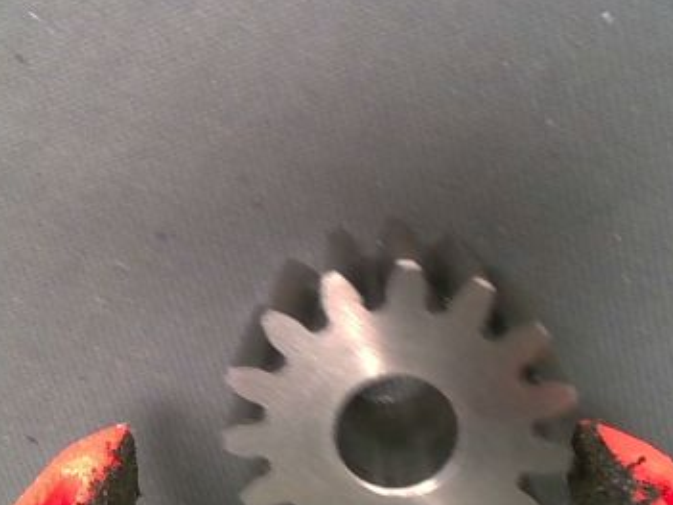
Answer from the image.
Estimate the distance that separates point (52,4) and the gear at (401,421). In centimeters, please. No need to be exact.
About 7 centimetres
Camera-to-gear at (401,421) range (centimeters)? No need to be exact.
About 10 centimetres
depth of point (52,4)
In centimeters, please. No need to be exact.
About 10 centimetres
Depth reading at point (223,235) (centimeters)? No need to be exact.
About 10 centimetres
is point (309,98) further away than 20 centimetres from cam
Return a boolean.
False
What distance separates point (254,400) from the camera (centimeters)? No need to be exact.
About 8 centimetres
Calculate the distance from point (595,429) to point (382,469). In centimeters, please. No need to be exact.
About 3 centimetres
